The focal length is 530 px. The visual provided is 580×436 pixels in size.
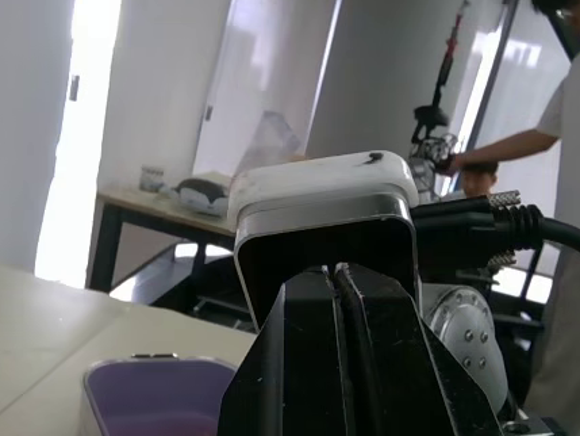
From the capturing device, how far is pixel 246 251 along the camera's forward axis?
0.422ft

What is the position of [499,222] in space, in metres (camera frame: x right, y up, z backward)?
(0.058, -0.001, -0.147)

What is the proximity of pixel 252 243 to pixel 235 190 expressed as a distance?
0.058ft

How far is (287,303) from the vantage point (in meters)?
0.074

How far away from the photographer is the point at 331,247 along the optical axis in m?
0.128

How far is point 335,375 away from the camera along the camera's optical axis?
62 millimetres

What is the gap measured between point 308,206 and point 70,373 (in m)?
0.504

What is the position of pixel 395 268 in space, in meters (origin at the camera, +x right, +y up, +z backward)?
(0.026, -0.013, -0.131)

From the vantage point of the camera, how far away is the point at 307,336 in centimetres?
6.7

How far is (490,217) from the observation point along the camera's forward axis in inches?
5.82

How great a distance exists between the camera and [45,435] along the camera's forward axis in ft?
1.441

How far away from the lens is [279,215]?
127 mm

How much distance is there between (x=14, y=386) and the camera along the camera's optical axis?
49.3 centimetres

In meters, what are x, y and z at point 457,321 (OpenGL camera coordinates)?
(0.073, -0.045, -0.232)

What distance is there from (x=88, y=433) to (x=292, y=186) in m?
0.329
